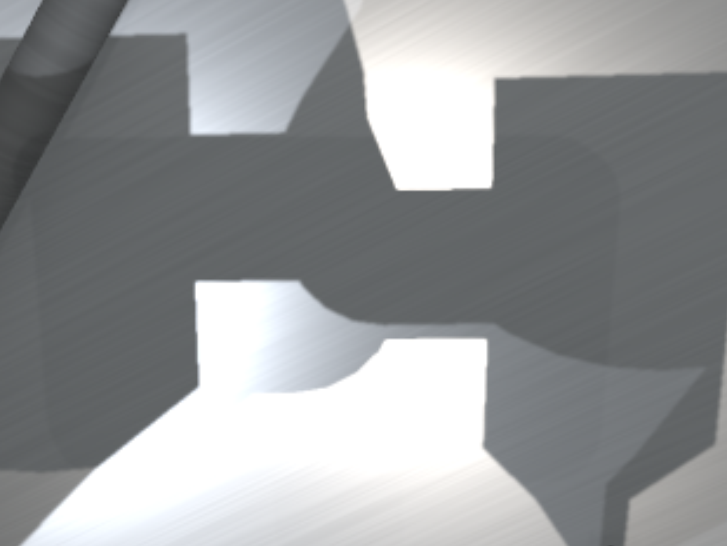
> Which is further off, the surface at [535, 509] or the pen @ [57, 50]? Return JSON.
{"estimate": "surface at [535, 509]"}
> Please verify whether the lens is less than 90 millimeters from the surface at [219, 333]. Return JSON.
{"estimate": false}
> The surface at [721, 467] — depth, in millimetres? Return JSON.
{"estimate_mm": 132}
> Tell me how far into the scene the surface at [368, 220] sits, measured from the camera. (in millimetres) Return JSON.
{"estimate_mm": 118}
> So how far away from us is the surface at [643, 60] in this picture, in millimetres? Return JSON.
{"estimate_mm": 115}
